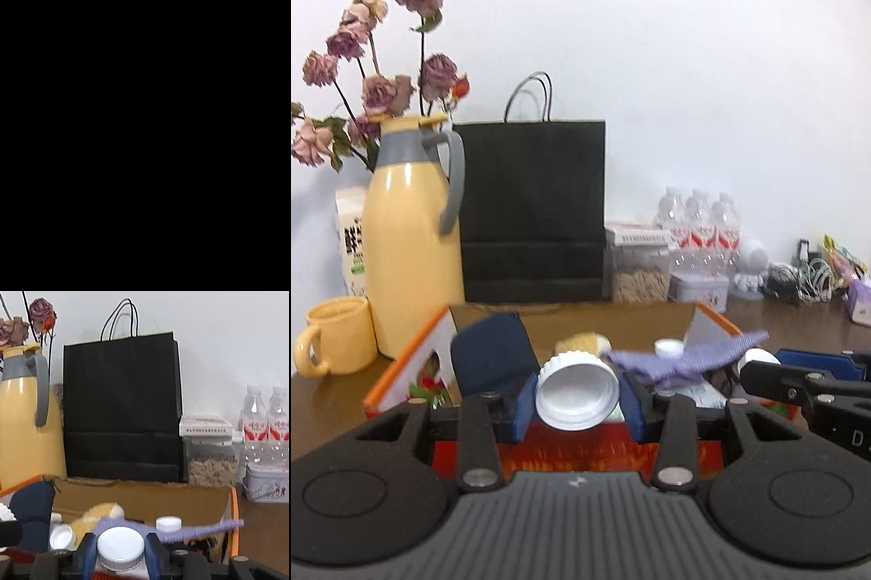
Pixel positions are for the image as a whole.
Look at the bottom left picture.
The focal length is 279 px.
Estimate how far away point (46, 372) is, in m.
0.433
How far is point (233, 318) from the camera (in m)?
0.529
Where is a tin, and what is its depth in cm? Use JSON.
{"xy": [271, 483], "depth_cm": 47.7}
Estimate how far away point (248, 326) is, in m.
0.524
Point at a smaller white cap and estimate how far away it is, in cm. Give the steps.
Position in the image: (120, 543)
Edge pixels: (120, 527), (120, 573)
Span in pixels = 573 − 527 = 46 px
True span ≈ 2.3 cm
Distance from the camera = focal length × true span / span in pixels = 279 × 2.3 / 46 = 13.9 cm
